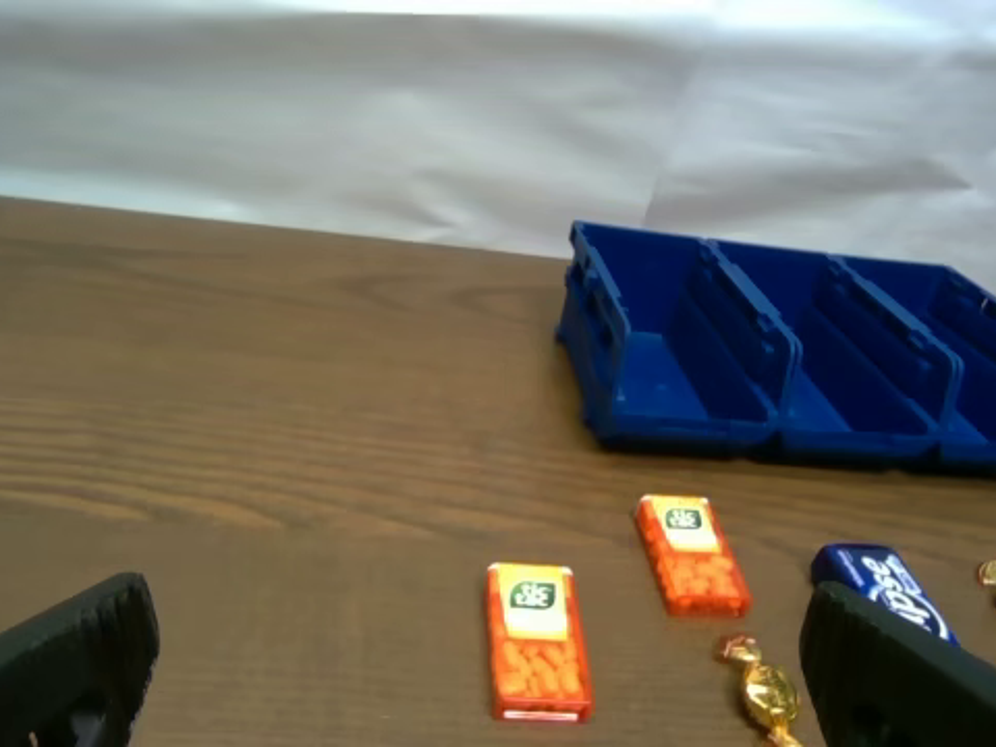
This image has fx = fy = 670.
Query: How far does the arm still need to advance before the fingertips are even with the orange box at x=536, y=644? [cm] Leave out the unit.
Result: 12.0
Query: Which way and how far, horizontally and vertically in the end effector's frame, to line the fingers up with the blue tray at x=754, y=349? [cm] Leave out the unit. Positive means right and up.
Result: (+15.0, -8.8)
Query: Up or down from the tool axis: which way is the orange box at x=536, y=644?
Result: down
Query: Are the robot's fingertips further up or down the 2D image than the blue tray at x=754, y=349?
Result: down
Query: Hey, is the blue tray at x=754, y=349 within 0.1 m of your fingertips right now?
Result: no
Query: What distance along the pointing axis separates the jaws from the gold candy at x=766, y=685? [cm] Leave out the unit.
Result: 11.8
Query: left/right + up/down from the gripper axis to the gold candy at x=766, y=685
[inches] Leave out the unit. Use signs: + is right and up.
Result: (+4.4, -6.0)
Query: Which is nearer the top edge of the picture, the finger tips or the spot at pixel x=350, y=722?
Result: the finger tips
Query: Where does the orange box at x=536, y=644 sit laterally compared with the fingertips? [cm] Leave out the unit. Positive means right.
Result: +2.0
